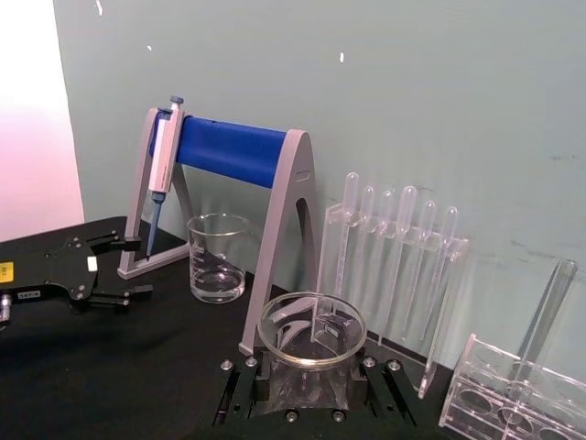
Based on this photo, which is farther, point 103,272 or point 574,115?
point 103,272

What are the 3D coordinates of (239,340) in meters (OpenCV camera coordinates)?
(-0.067, 0.157, 0.469)

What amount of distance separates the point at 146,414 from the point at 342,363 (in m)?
0.30

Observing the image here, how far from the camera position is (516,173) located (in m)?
0.36

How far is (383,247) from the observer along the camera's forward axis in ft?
1.52

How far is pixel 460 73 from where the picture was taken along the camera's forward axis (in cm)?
36.6

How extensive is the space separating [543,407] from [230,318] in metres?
0.38

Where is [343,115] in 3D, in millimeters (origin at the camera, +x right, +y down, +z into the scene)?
(68, -133, 461)

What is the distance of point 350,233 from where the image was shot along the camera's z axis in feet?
1.59

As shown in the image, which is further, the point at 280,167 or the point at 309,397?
the point at 280,167

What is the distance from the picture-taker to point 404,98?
408mm

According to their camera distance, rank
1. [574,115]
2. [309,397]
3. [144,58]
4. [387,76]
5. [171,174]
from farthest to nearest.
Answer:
1. [144,58]
2. [171,174]
3. [387,76]
4. [574,115]
5. [309,397]

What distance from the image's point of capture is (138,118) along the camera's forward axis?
0.75 m

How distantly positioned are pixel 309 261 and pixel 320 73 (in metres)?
0.26

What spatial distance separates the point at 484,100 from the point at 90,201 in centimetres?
100.1

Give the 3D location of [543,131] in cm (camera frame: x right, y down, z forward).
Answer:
(23.6, -8.3, 33.4)

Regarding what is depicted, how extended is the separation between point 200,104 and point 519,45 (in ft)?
1.54

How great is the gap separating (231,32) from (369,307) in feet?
1.49

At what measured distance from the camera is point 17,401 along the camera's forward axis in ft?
1.18

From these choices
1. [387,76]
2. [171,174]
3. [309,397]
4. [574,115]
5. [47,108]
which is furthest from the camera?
[47,108]

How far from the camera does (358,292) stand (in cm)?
50.8

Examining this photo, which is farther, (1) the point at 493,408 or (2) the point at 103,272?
(2) the point at 103,272

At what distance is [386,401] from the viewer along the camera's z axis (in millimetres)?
123
